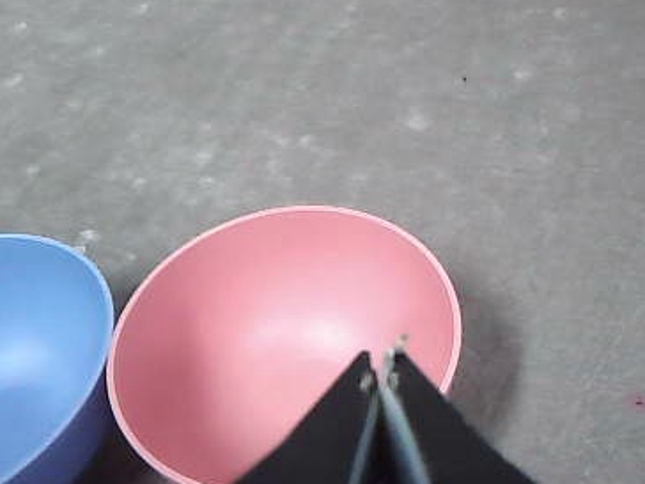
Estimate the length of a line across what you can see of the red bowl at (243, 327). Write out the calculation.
Physical size ≈ 14.6 cm
Edges: (113, 407), (436, 261)
Size in pixels = sqrt((436 - 113)^2 + (407 - 261)^2) = 354 px
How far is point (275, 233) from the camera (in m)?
0.39
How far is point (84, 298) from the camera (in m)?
0.39
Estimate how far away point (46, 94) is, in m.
0.58
